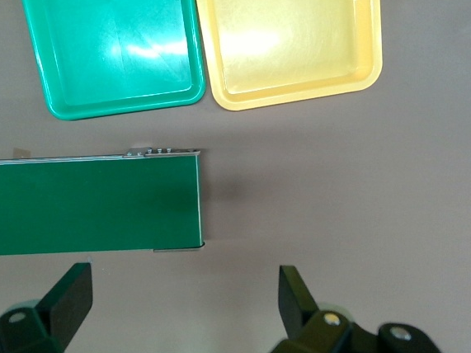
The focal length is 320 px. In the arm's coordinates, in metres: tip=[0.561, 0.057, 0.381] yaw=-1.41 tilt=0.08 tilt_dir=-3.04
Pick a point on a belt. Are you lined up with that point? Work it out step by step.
Belt: pixel (67, 205)
Going straight down, the gripper lands at: (200, 156)
Offset right in the image ~ -0.206 m
Offset up in the image ~ -0.074 m
Image right, in the arm's axes = (cos(yaw), sin(yaw)) = (cos(-1.41), sin(-1.41)) = (0.160, -0.987)
Image up, in the arm's axes = (-sin(yaw), cos(yaw)) = (0.987, 0.160)
Move = offset right * image right + offset up * image up = -0.206 * (0.160, -0.987) + (-0.074) * (0.987, 0.160) = (-0.106, 0.191) m
Goal = tip + move = (0.561, 0.057) + (-0.106, 0.191) = (0.455, 0.248) m
Length of the move = sqrt((-0.106)**2 + 0.191**2) = 0.218 m
Lined up (within 0.02 m)? 0.218 >= 0.02, so no
